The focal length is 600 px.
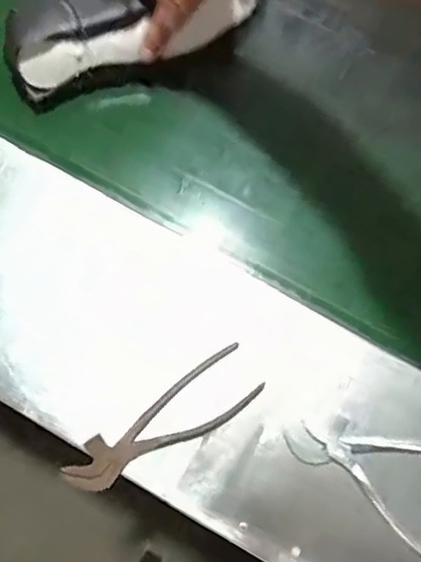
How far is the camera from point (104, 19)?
1.943 feet

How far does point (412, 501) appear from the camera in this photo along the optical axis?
56.3cm

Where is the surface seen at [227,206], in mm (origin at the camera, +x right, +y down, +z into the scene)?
(17, -78, 630)

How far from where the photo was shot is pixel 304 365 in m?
0.570

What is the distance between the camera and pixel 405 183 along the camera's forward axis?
2.173ft

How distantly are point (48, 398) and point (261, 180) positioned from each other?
0.310 meters

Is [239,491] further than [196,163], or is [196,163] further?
[196,163]

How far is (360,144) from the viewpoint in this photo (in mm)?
665

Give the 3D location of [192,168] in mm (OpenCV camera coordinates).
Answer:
(-19, -120, 635)

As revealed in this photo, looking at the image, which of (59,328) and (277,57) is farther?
(277,57)

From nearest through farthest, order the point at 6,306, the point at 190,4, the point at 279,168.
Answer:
the point at 190,4, the point at 6,306, the point at 279,168

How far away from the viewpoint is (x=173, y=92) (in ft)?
2.167

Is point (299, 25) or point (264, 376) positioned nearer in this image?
point (264, 376)

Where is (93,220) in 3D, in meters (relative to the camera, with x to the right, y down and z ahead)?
(-0.119, -0.062, 0.607)

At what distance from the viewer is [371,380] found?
56.5 centimetres

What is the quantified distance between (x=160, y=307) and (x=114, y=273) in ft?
0.192

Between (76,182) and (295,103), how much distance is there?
0.260m

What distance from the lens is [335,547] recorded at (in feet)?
1.783

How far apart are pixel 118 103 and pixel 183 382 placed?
0.324 meters

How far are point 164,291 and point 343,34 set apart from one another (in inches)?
13.45

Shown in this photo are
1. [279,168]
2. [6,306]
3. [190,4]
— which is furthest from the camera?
[279,168]

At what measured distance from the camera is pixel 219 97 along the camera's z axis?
2.223 feet

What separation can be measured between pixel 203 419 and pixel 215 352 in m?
0.062
